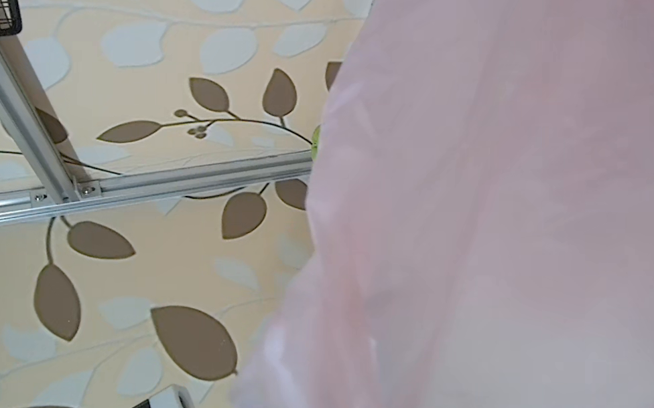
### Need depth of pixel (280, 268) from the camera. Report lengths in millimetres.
Pixel (280, 268) sits about 807 millimeters away.

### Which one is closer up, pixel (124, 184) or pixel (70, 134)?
Pixel (70, 134) is closest.

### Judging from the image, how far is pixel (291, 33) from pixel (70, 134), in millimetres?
Approximately 325 millimeters.

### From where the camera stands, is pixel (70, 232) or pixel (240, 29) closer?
Pixel (240, 29), I think.

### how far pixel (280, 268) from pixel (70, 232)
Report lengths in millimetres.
It's about 321 millimeters.

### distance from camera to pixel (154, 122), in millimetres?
699 millimeters or so.

